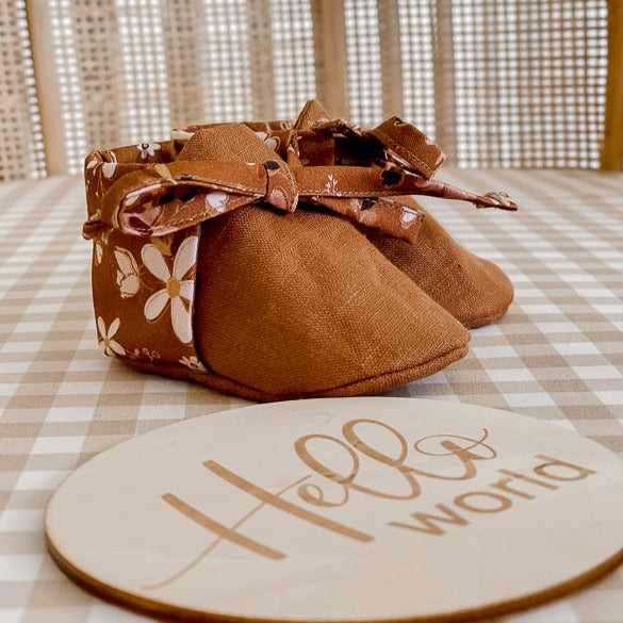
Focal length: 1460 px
<question>I'd like the real length of the pair of baby booties at [284, 257], please. In centimetres, please.</question>
<answer>around 11.5 cm</answer>
<question>the depth at the pair of baby booties at [284, 257]? In centimetres, please.</question>
<answer>I'd estimate 38.3 cm.</answer>
